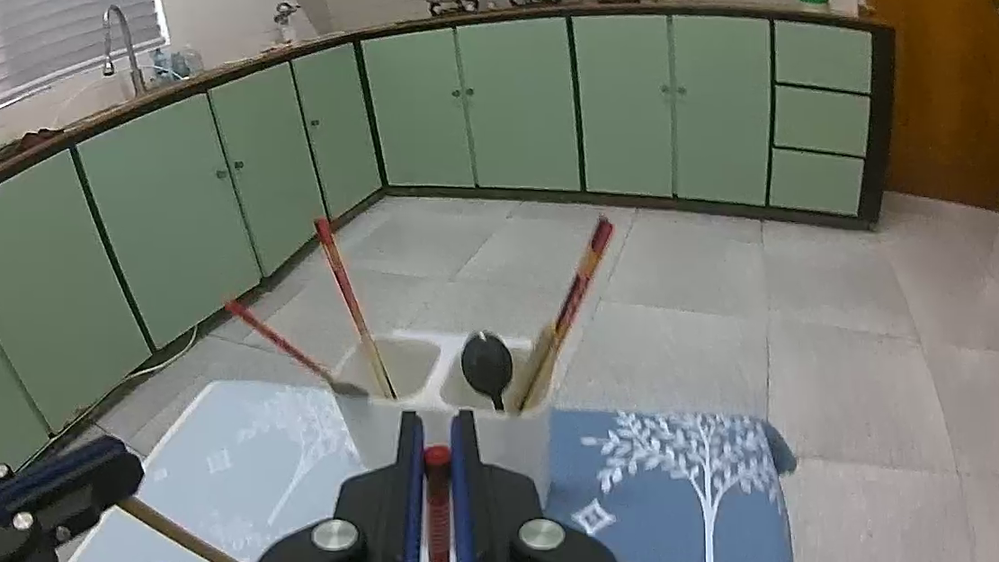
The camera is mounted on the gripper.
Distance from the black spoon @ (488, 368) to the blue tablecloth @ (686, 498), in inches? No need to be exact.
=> It comes to 7in.
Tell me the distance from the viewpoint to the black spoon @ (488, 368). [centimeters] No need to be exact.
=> The camera is 38cm from the black spoon @ (488, 368).
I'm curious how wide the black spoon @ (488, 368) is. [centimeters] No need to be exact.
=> Probably around 4cm.
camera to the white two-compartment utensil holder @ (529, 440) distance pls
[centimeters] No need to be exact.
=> Close to 34cm.
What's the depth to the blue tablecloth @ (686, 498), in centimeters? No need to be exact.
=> It's about 37cm away.
